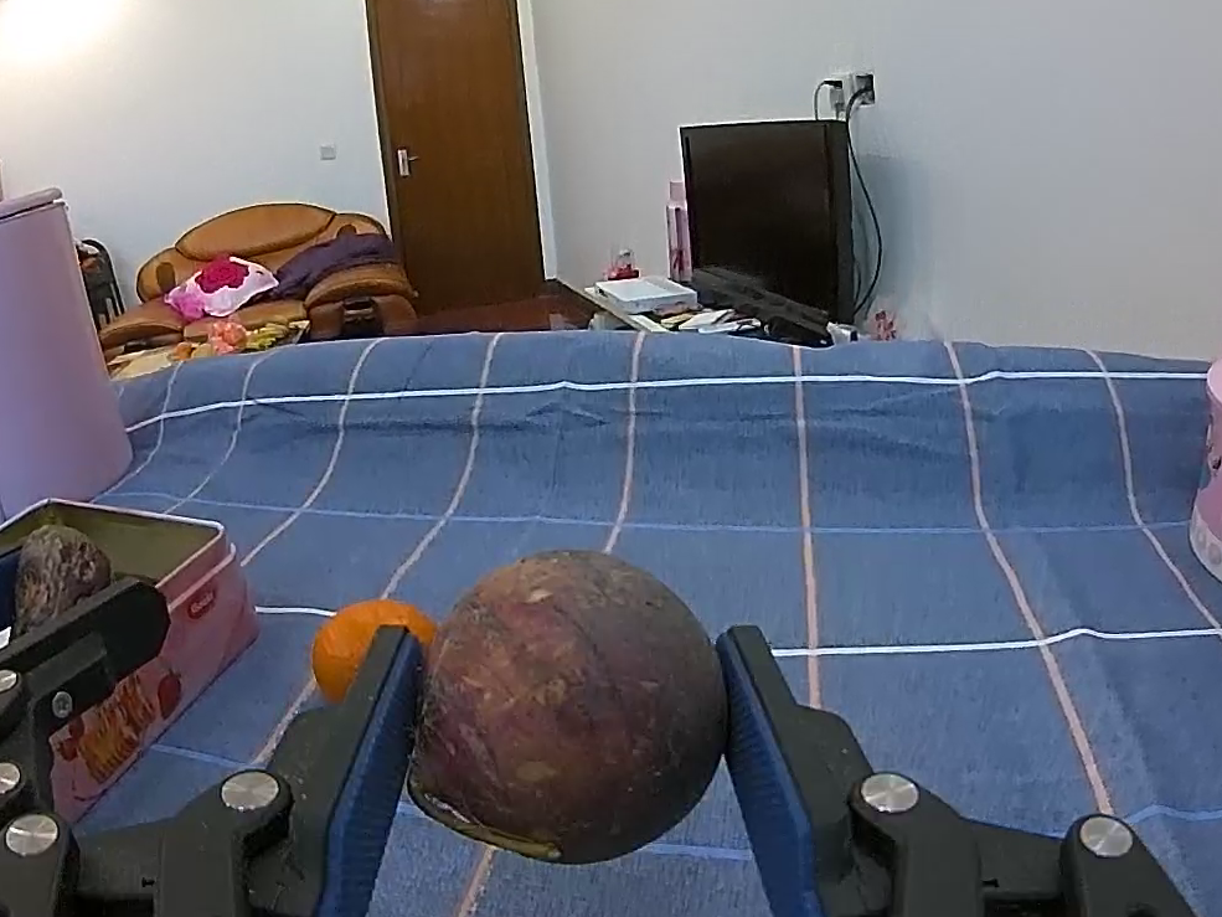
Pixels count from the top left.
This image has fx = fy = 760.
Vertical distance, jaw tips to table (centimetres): 9.1
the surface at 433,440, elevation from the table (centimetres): 2.0
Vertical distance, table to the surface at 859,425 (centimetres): 3.0
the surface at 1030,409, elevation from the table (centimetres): 4.0
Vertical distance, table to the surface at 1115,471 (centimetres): 1.5
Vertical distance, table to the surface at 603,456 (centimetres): 1.6
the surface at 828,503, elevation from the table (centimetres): 0.0
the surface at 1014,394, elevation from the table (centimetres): 4.5
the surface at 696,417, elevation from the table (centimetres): 3.1
